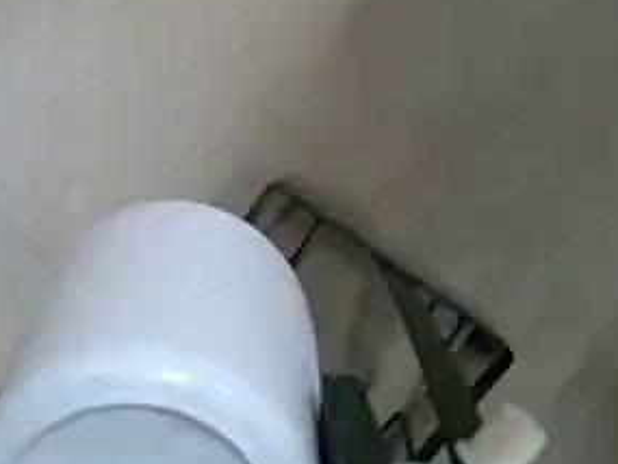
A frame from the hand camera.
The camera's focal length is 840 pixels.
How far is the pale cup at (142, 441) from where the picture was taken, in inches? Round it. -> That's 5 in.
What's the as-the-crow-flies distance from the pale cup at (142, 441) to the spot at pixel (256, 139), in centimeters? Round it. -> I get 26 cm.
